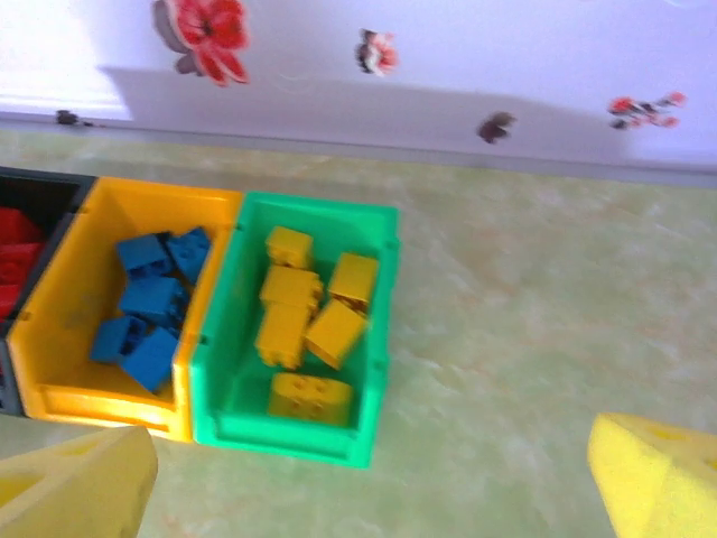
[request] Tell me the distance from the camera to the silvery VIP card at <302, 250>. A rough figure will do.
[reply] silvery VIP card not found
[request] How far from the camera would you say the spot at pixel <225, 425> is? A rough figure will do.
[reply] around 0.29 m
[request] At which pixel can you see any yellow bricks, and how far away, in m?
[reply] <297, 319>, 0.33 m
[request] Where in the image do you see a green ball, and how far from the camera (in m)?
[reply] not in view
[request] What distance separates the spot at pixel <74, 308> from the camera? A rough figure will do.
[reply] around 0.32 m
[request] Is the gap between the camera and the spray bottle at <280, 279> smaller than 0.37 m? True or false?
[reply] no spray bottle in view
